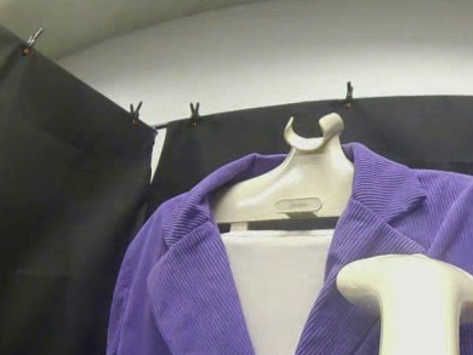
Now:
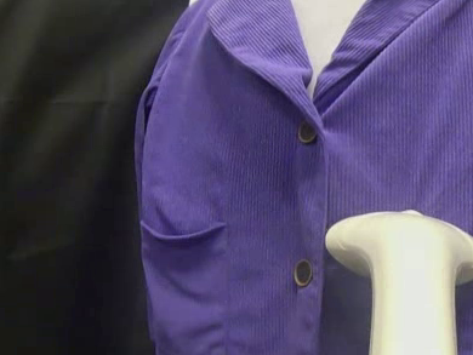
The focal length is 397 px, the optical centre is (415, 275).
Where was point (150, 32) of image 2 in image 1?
[112, 192]
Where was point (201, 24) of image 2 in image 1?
[143, 300]
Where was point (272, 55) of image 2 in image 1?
out of view
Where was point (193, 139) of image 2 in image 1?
out of view
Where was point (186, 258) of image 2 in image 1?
out of view
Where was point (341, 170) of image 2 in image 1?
out of view
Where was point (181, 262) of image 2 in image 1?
out of view
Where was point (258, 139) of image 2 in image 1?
out of view
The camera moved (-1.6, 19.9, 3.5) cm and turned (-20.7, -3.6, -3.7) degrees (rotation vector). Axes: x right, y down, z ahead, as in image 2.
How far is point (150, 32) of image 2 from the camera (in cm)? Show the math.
In image 1: (112, 192)
Lens distortion: too large to triangulate
Depth ≈ 78.5 cm
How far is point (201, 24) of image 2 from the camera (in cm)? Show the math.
In image 1: (143, 300)
Lens distortion: too large to triangulate
Depth ≈ 30.8 cm
